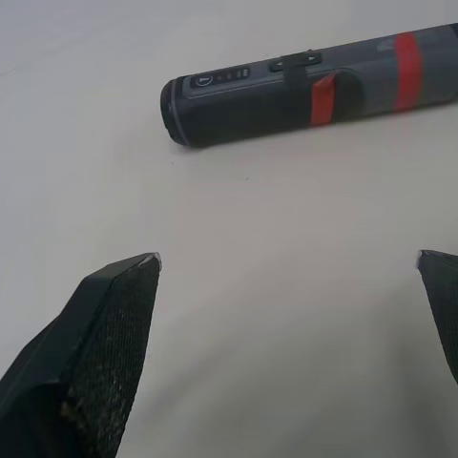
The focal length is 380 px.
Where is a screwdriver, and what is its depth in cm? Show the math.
Pixel: (335, 80)
Endpoints: (341, 46), (354, 118)
Apparent span = √((354 − 341)² + (118 − 46)²) = 73 px
True span ≈ 3.2 cm
Depth = focal length × true span ÷ apparent span = 380 × 3.2 ÷ 73 = 16.7 cm
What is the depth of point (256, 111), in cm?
17.4
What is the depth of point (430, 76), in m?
0.160
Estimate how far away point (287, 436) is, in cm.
9.0
